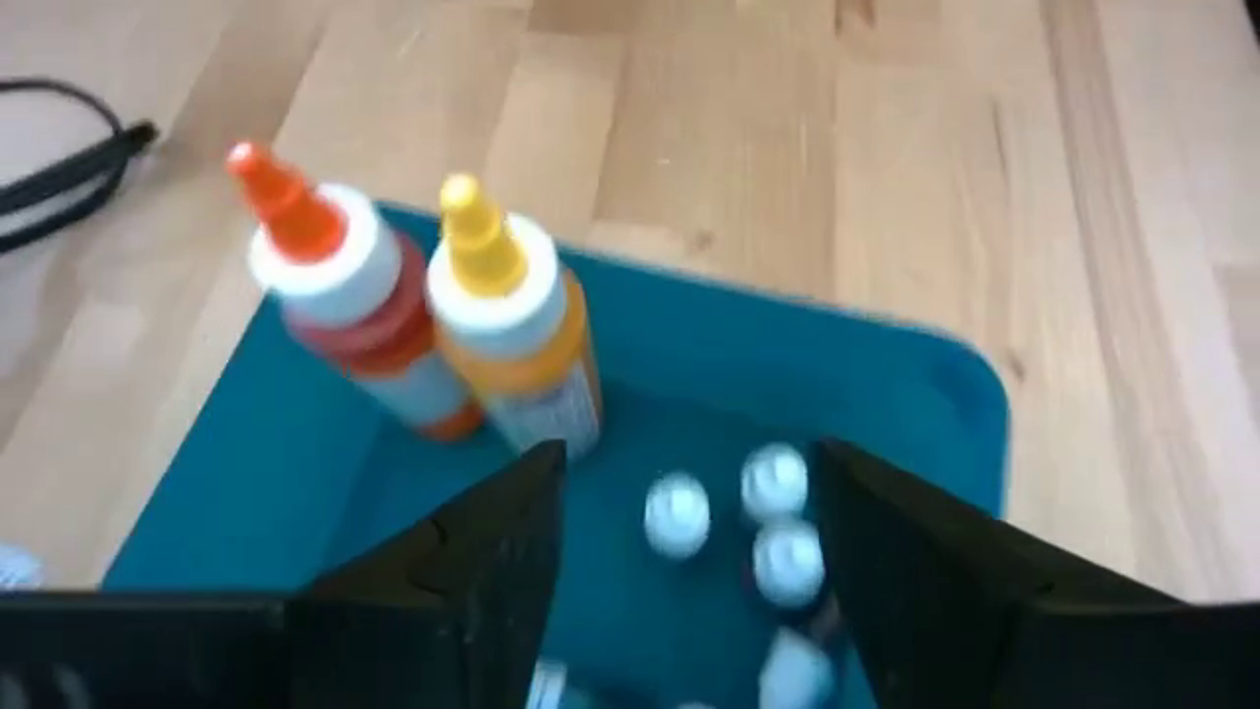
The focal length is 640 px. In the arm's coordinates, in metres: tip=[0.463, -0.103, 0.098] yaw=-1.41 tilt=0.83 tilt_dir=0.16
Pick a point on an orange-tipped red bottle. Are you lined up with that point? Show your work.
Orange-tipped red bottle: pixel (353, 296)
Where the gripper would land if it went straight down: (671, 569)
Gap right in the picture ≈ -0.070 m
Gap up in the picture ≈ 0.042 m
Picture right, in the arm's axes = (cos(yaw), sin(yaw)) = (cos(-1.41), sin(-1.41)) = (0.160, -0.987)
Picture up, in the arm's axes = (-sin(yaw), cos(yaw)) = (0.987, 0.160)
Move = gap right * picture right + gap up * picture up = -0.070 * (0.160, -0.987) + 0.042 * (0.987, 0.160) = (0.030, 0.076) m
New position = tip + move = (0.463, -0.103) + (0.030, 0.076) = (0.493, -0.027) m
Length of the move = sqrt(0.030^2 + 0.076^2) = 0.082 m
Lined up (within 0.02 m)? 0.082 >= 0.02, so no
